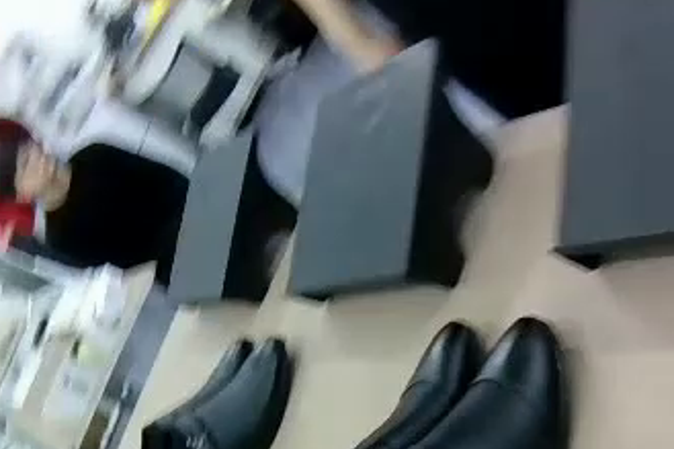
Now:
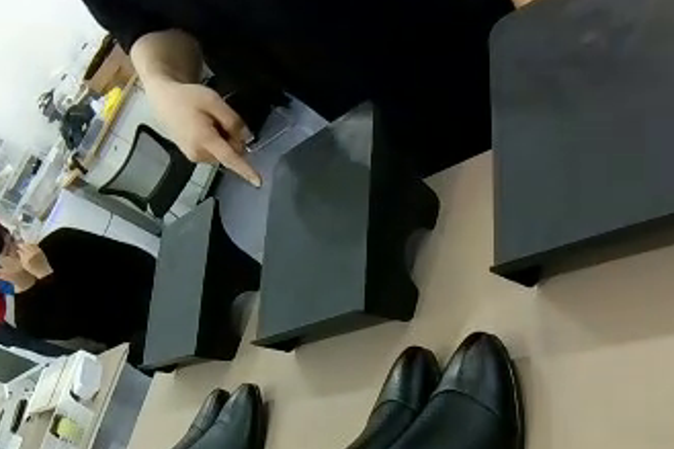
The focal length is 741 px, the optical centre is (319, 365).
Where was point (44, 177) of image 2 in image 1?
[81, 86]
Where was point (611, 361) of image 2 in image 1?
[672, 369]
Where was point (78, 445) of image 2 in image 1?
[97, 371]
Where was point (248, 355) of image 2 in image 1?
[277, 303]
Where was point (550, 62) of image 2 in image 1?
[633, 29]
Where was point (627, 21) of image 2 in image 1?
out of view
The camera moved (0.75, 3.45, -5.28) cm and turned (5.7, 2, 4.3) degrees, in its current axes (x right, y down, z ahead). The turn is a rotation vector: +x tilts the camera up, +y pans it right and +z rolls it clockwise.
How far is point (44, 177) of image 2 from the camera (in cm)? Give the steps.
In image 1: (81, 86)
Lens distortion: too large to triangulate
Estimated depth ≈ 560.2 cm
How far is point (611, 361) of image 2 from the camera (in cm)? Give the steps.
In image 1: (672, 369)
Lens distortion: too large to triangulate
Estimated depth ≈ 52.8 cm
